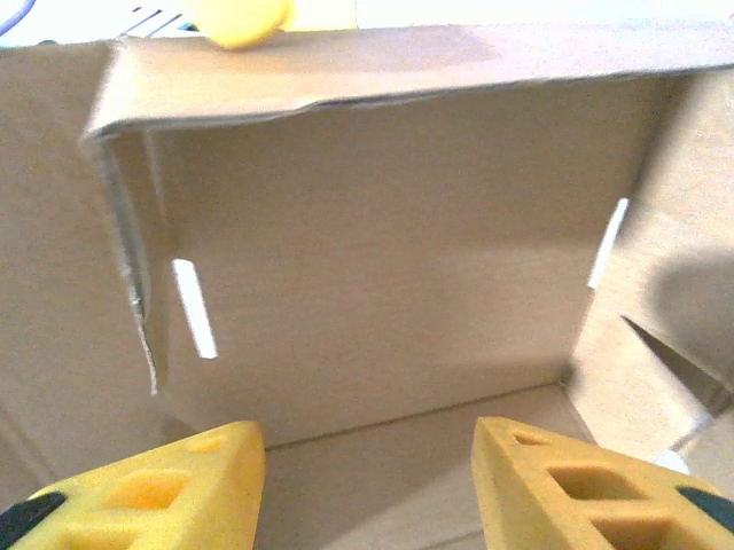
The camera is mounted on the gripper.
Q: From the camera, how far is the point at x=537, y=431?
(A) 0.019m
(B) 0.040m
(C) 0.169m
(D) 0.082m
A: D
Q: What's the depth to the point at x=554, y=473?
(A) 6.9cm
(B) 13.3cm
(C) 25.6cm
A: A
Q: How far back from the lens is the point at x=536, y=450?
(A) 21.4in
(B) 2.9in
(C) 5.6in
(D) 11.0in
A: B
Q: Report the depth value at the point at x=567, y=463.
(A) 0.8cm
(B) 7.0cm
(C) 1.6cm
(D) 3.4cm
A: B
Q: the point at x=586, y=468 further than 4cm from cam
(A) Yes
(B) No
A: A
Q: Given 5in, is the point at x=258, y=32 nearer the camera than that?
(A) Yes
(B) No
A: A
